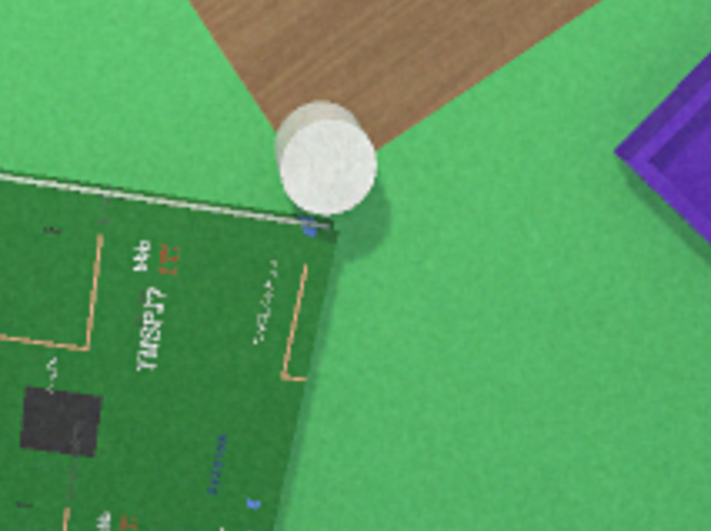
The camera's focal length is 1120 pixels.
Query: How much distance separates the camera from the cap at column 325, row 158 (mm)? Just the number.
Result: 352
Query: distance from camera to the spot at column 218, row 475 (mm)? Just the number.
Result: 401
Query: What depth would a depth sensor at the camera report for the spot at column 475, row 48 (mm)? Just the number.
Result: 377
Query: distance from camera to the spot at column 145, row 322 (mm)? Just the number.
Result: 378
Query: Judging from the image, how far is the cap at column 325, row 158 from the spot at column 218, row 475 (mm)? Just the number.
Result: 126
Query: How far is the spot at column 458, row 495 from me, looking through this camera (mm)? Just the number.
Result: 432
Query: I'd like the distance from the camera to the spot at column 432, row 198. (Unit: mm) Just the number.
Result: 391
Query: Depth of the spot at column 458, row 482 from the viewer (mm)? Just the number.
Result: 430
